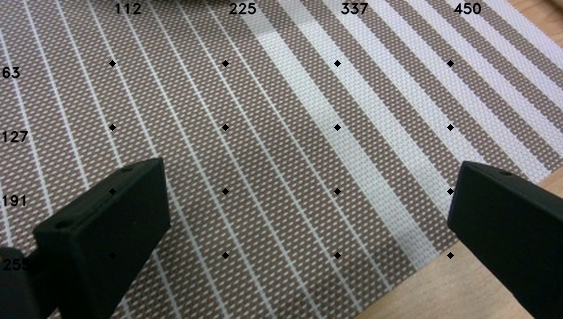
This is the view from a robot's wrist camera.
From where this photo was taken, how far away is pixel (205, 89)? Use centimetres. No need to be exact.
12 centimetres
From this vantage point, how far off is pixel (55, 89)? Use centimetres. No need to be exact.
12 centimetres
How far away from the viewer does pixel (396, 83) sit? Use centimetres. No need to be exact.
14 centimetres
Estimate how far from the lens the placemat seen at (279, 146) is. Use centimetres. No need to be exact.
12 centimetres
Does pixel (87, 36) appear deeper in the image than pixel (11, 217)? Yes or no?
Yes
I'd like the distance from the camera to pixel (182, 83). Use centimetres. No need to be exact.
12 centimetres
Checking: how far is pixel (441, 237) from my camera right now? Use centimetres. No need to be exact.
11 centimetres
